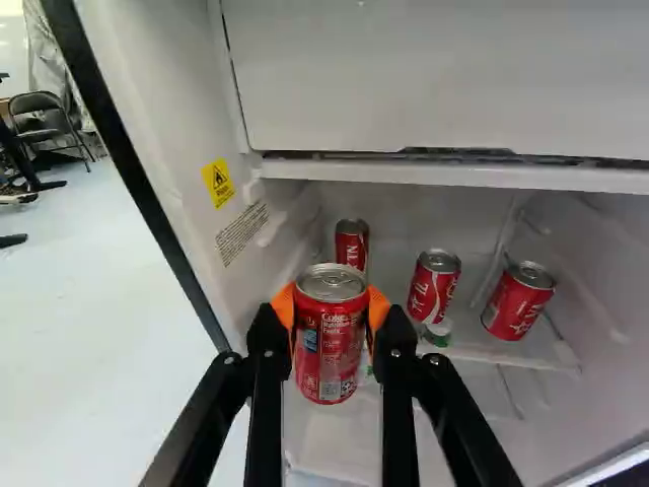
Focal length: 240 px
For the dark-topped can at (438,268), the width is 2.2 in.
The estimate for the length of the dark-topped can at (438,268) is 4.4 in.
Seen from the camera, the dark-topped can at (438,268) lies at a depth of 12.9 in.
